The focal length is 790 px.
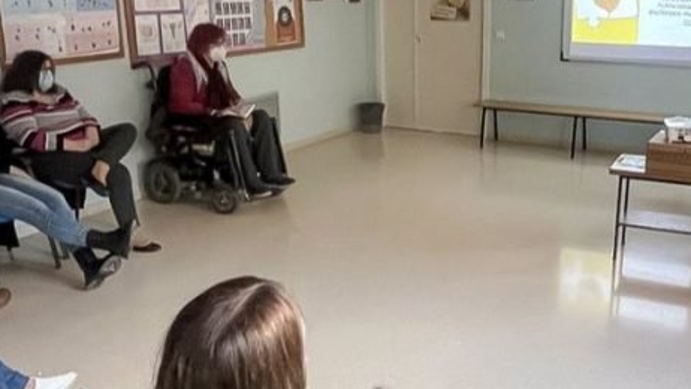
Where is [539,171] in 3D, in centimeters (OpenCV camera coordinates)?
(154, -18, 630)

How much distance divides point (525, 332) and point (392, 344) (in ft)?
1.92

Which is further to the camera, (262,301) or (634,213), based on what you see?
(634,213)

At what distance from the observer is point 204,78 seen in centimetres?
543

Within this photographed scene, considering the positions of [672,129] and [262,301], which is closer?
[262,301]

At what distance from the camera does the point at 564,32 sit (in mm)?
7196

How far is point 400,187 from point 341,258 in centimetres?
161

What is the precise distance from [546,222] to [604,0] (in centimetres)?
295

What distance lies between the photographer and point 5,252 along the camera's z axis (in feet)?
15.0

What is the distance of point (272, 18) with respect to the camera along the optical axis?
22.3 ft

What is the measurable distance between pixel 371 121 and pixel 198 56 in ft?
9.90

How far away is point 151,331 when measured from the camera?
3.48 meters

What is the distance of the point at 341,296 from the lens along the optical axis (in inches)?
151

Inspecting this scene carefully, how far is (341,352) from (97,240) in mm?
1608

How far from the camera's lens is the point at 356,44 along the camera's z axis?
26.5 ft

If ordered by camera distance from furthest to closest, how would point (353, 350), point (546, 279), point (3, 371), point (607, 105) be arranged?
1. point (607, 105)
2. point (546, 279)
3. point (353, 350)
4. point (3, 371)

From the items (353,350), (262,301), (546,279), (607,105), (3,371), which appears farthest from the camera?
(607,105)

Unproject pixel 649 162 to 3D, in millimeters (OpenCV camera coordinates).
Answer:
(1579, -161, 4107)

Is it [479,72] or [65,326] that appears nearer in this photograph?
[65,326]

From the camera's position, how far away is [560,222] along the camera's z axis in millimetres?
4912

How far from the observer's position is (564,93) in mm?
7303

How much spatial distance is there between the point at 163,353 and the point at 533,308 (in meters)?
2.79

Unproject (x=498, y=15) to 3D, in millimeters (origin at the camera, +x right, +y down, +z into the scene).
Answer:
(1434, -1654, 7505)
